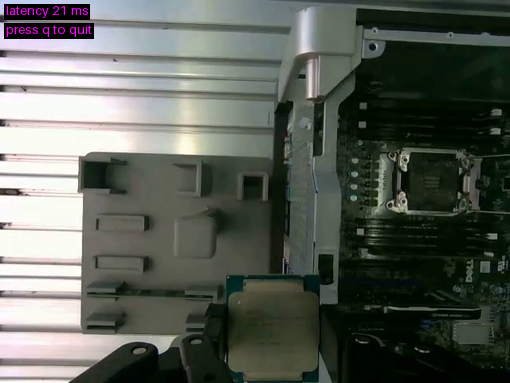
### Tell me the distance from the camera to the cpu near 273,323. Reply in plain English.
14.1 centimeters, roughly.

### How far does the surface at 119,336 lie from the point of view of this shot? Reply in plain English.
36.3 centimeters, roughly.

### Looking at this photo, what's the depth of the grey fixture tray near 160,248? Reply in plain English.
That's 35.7 centimeters.

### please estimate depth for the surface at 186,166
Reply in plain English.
The surface at 186,166 sits about 34.2 centimeters away.

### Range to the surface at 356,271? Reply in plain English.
Estimated at 35.2 centimeters.

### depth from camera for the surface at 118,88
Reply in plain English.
36.0 centimeters, roughly.

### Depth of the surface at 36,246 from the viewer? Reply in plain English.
Roughly 36.0 centimeters.

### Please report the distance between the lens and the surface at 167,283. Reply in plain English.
I'd estimate 35.8 centimeters.

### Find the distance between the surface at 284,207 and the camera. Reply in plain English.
Around 35.1 centimeters.

